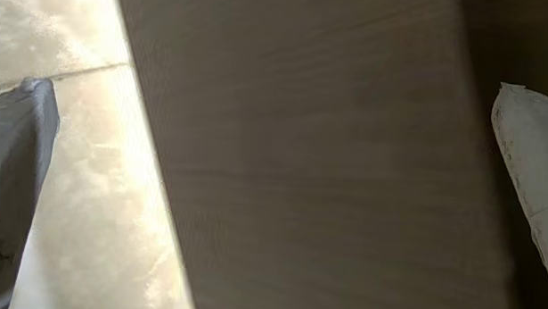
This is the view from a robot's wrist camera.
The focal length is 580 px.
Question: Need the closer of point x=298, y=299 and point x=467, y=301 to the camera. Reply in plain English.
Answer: That would be point x=467, y=301.

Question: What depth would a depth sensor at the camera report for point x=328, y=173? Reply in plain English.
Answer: Close to 9.2 in.

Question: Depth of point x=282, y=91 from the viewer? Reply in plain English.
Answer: Its depth is about 9.6 in.

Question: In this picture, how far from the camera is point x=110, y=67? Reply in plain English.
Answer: Roughly 23.0 in.

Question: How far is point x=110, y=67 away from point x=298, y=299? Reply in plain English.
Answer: It's about 15.4 in.

